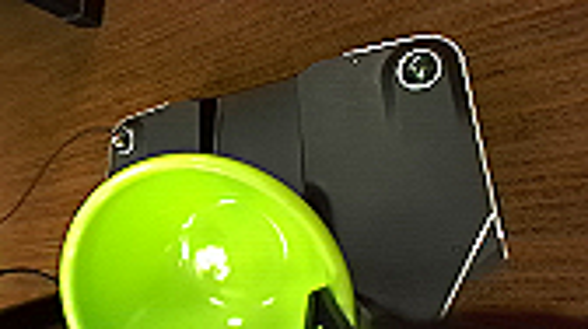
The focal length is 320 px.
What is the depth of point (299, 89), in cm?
49.2
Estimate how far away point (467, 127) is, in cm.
38.8
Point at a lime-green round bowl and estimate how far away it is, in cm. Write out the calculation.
Location: (246, 243)
Endpoints: (68, 241), (330, 241)
Size in pixels = 330 - 68 = 262 px
Real size ≈ 11.5 cm
Distance = focal length · real size / size in pixels = 320 · 11.5 / 262 = 14.0 cm
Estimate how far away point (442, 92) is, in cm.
40.3
